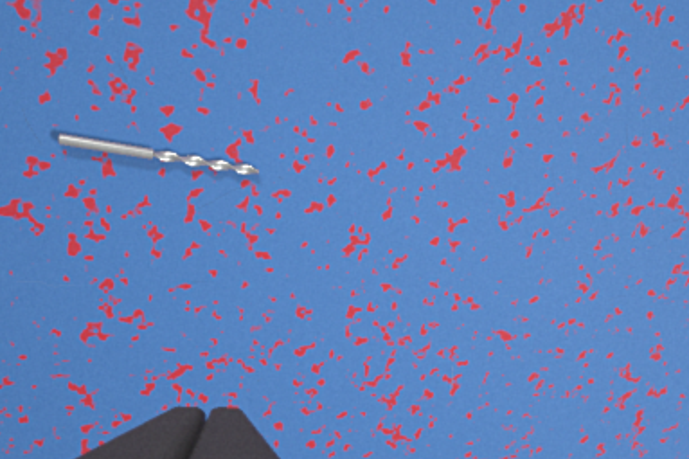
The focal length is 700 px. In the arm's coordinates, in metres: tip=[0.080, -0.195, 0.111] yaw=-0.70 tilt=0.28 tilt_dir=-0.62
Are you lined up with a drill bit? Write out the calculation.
Drill bit: at (148, 153)
Going straight down, the gripper lands at: (173, 182)
Gap right in the picture ≈ -0.006 m
Gap up in the picture ≈ 0.010 m
Picture right, in the arm's axes = (cos(yaw), sin(yaw)) = (cos(-0.70), sin(-0.70)) = (0.765, -0.644)
Picture up, in the arm's axes = (-sin(yaw), cos(yaw)) = (0.644, 0.765)
Move = gap right * picture right + gap up * picture up = -0.006 * (0.765, -0.644) + 0.010 * (0.644, 0.765) = (0.002, 0.012) m
New position = tip + move = (0.080, -0.195) + (0.002, 0.012) = (0.082, -0.183) m
Distance to move = sqrt(0.002^2 + 0.012^2) = 0.012 m
Lined up (within 0.02 m)? 0.012 < 0.02, so yes
